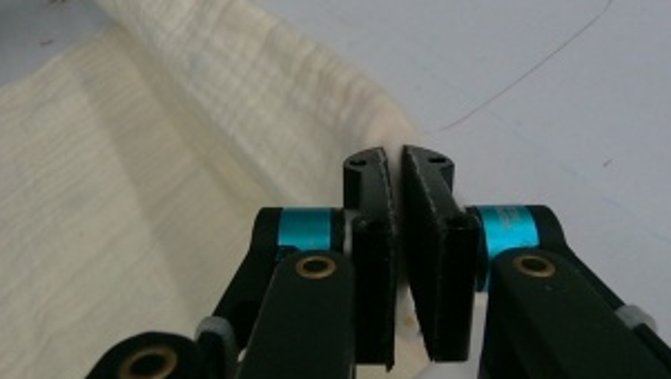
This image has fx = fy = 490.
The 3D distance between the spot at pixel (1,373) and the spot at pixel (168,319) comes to 2.8 inches.
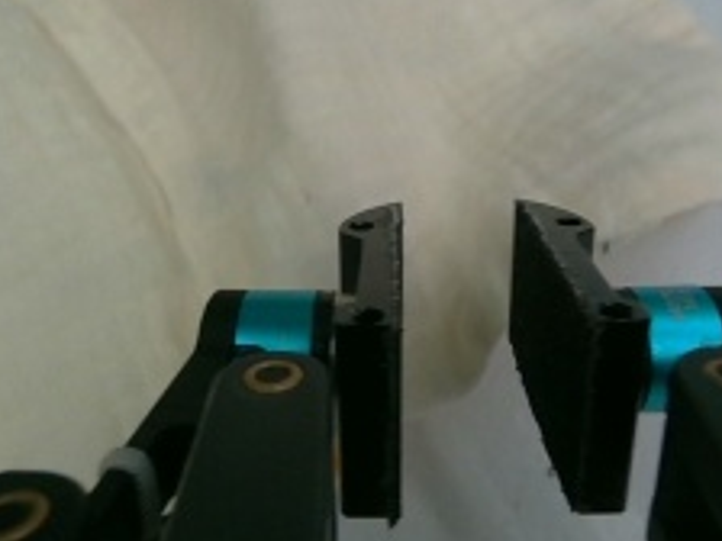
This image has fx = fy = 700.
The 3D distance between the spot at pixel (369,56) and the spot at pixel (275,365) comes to 3.6 inches.
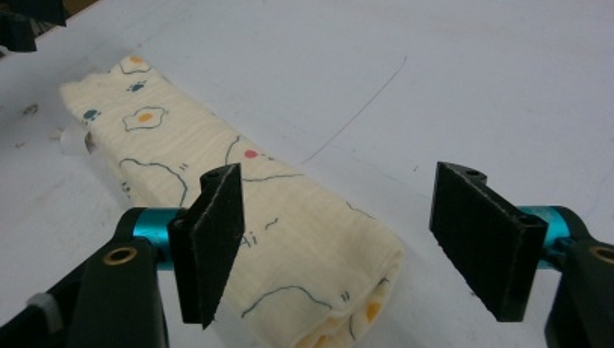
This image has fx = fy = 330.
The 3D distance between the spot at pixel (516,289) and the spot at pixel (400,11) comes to 10.5 inches.
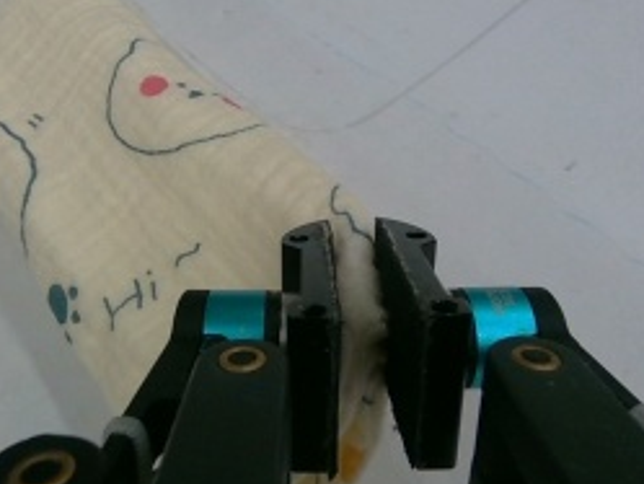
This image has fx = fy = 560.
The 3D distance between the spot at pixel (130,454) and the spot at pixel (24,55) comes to 5.8 inches.
